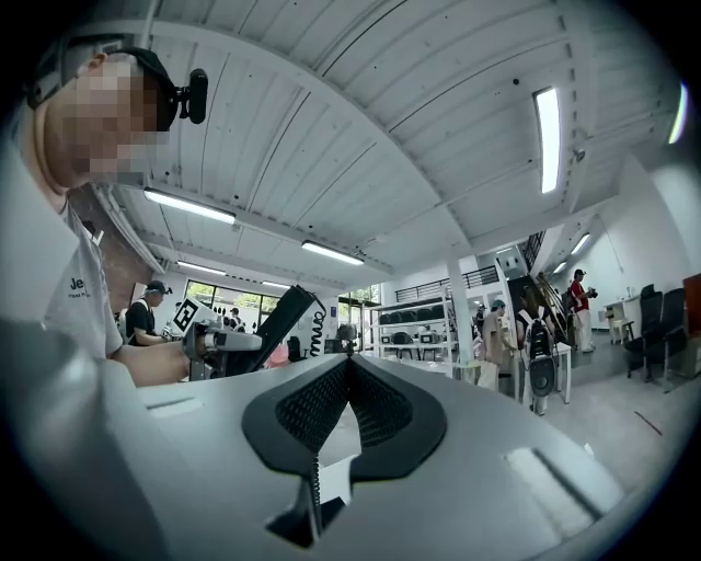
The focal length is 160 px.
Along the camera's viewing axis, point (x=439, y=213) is 222.2 centimeters out.
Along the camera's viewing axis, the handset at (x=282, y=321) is 24.7 centimeters out.
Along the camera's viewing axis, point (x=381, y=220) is 245.7 centimeters out.
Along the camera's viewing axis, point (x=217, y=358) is 20.9 centimeters out.
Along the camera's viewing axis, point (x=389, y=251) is 341.5 centimeters out.
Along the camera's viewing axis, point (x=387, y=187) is 185.1 centimeters out.
